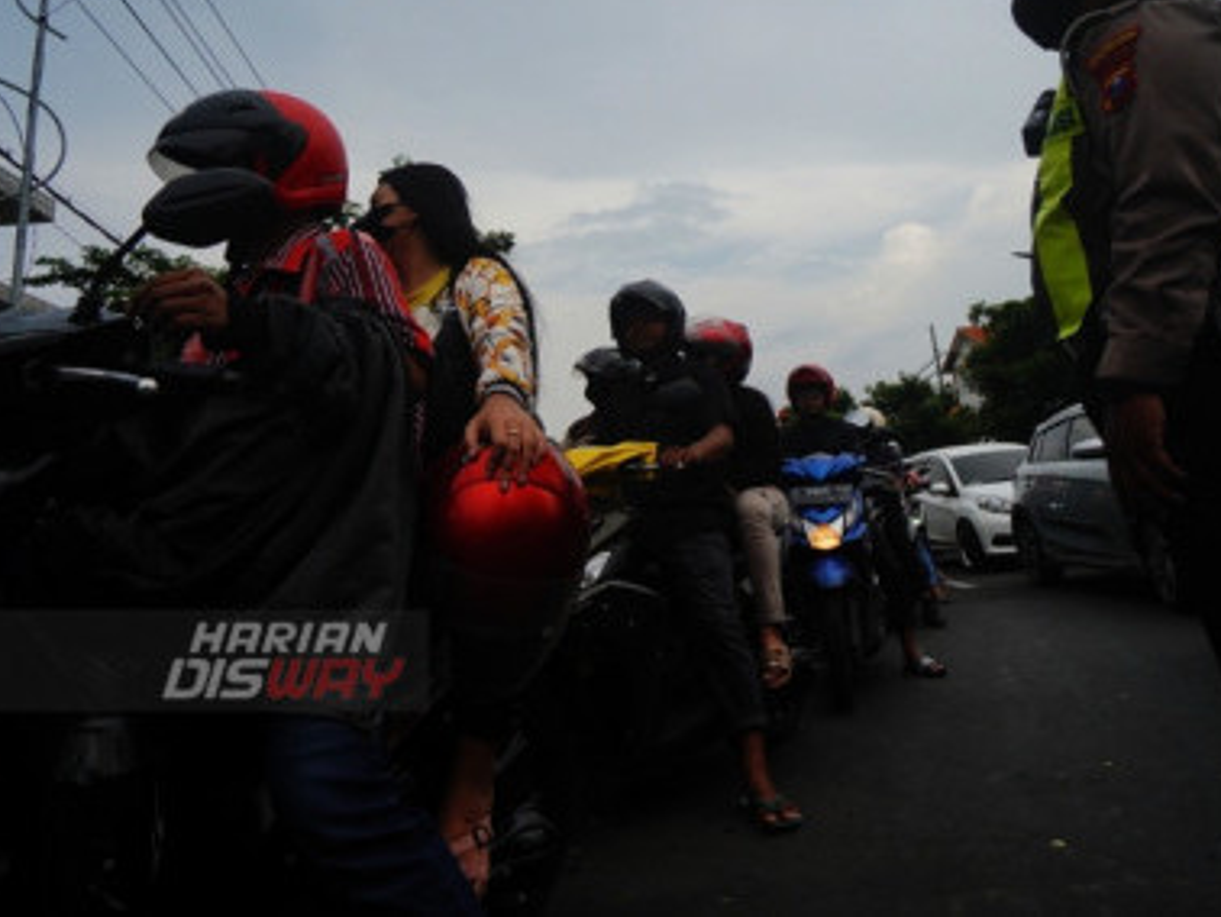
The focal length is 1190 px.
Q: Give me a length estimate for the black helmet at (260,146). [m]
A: 0.31
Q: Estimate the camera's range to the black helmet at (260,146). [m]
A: 1.97
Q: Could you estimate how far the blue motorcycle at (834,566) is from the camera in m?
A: 4.51
